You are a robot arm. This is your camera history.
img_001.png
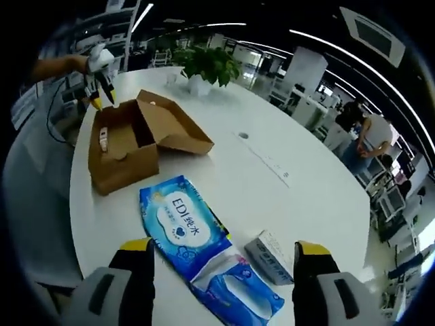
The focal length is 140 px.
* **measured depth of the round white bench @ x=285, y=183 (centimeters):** 41.2
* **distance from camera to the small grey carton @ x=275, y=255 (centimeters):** 19.7
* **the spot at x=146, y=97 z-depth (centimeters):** 40.1
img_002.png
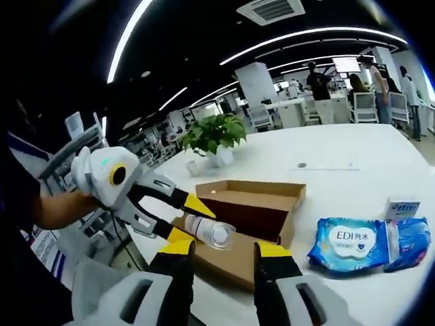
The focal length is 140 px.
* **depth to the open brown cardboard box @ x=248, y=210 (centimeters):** 32.2
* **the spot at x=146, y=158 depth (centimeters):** 477.4
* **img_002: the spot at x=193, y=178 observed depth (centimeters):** 84.6
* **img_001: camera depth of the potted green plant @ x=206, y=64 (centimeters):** 55.8
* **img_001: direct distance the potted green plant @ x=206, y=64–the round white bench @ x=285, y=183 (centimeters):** 65.1
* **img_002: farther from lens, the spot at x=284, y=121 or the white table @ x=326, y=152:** spot at x=284, y=121
